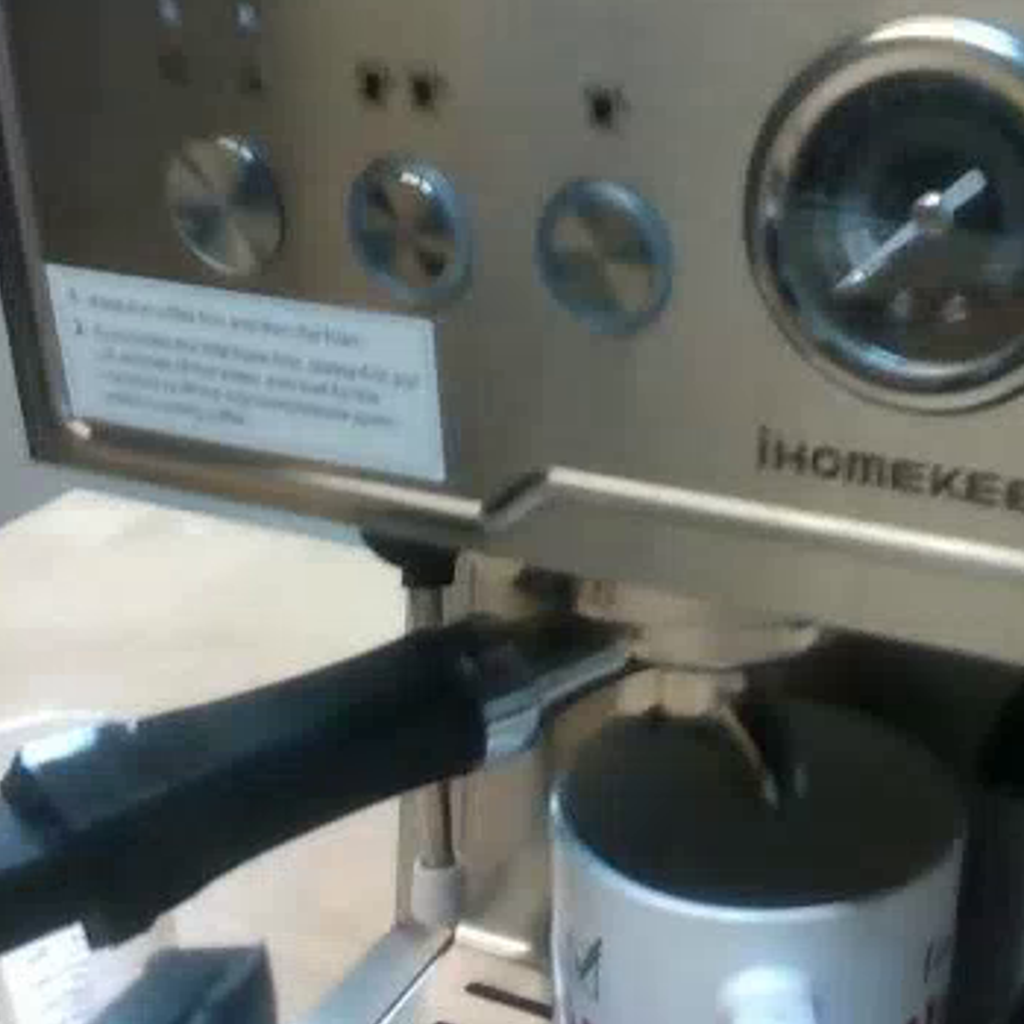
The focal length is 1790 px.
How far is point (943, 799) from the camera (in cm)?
34.5
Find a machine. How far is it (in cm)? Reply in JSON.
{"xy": [655, 459], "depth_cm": 25.1}
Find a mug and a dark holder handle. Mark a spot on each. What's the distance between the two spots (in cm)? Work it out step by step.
Mug: at (758, 987), depth ≈ 31.7 cm
Dark holder handle: at (127, 811), depth ≈ 26.2 cm
Difference across the image ≈ 10.2 cm
Depth difference = 31.7 − 26.2 = 5.5 cm
Total distance = √(difference across the image² + depth difference²) = √(10.2² + 5.5²) = 11.6 cm
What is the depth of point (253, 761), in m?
0.275
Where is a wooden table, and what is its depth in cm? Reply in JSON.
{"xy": [10, 605], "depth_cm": 73.5}
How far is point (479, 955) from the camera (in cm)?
45.1
